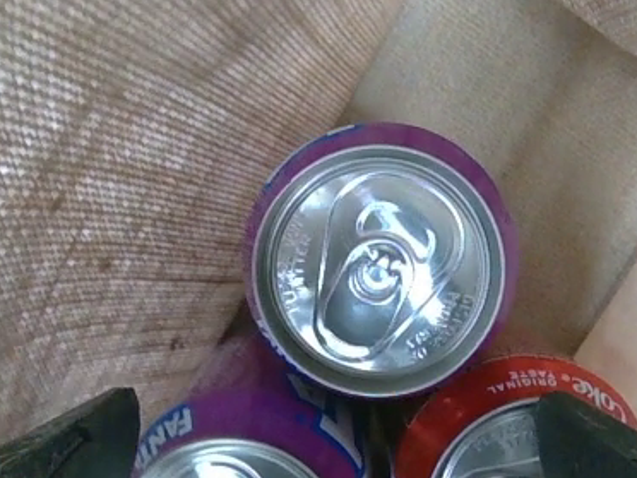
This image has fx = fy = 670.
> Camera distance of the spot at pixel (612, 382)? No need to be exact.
The depth is 22 centimetres.
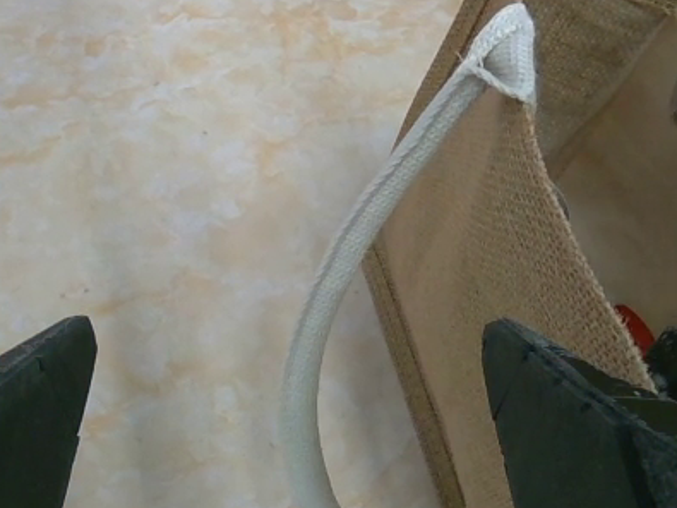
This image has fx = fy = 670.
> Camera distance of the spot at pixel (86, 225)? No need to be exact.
The depth is 43 centimetres.
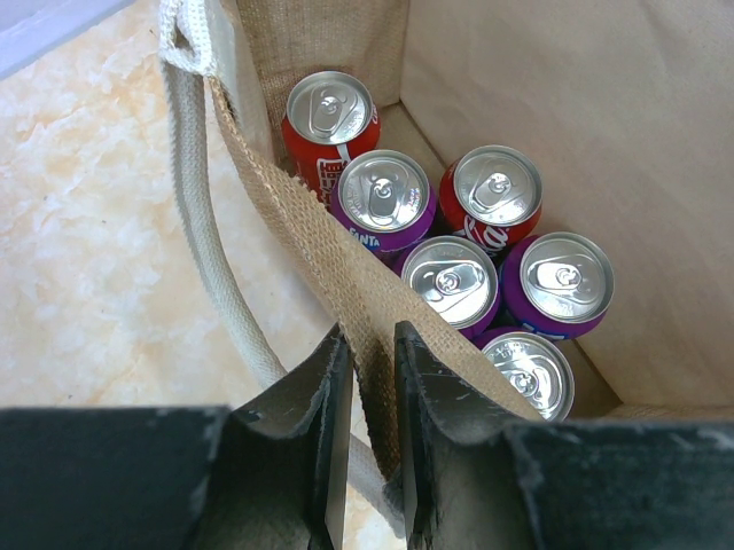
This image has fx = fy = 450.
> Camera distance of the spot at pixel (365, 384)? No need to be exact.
The depth is 13 centimetres.
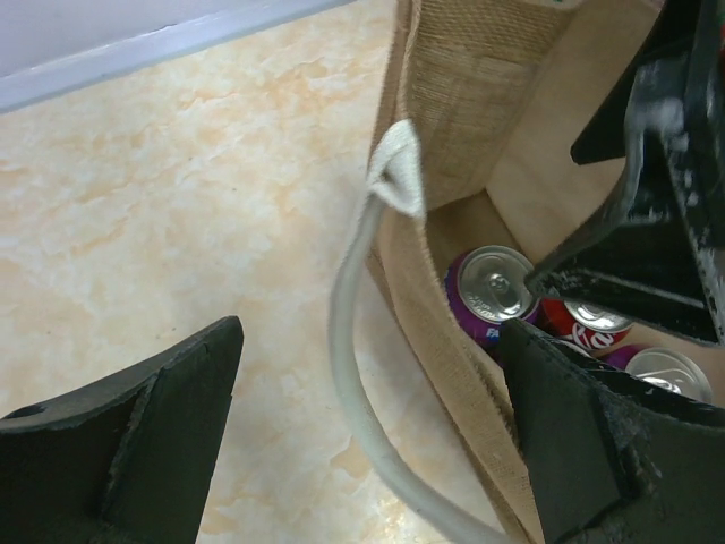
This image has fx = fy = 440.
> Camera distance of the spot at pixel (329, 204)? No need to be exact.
The depth is 43 centimetres.
